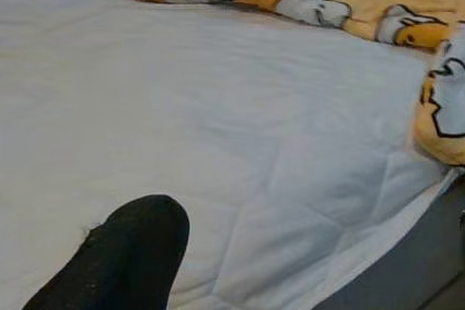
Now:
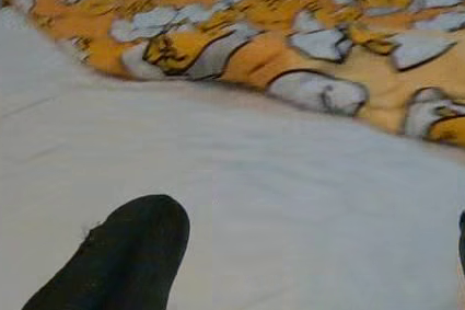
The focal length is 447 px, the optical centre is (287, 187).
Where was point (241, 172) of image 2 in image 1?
[254, 60]
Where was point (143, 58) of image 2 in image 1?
out of view
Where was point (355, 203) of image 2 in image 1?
[338, 79]
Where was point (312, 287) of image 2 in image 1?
[307, 122]
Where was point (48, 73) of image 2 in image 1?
out of view
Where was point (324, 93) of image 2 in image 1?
[317, 9]
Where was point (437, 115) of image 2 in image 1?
[401, 24]
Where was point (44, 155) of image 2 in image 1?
[99, 49]
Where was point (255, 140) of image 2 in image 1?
[264, 42]
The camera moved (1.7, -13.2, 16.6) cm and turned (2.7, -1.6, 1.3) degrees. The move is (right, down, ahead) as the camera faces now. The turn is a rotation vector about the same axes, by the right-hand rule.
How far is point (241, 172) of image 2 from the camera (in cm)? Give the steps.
Same point in image 1: (254, 60)
Lens distortion: small
With the camera's turn undone = (254, 60) rotated by (-2.7, 1.6, -1.3) degrees = (264, 83)
Shift in y = 83 − 172 = -89 px
Pixels from centre = 83 − 187 = -104 px
Depth = (focal length × move down − pixels from centre × move ahead) / shift = (447 × (-13.2) − (-104) × 16.6) / (-89) = (-5900.4 − (-1726.4)) / (-89) = -4174 / (-89) = 46.9 cm
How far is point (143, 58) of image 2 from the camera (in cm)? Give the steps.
Same point in image 1: out of view, so can't triangulate
Depth by eye ≈ 63.5 cm
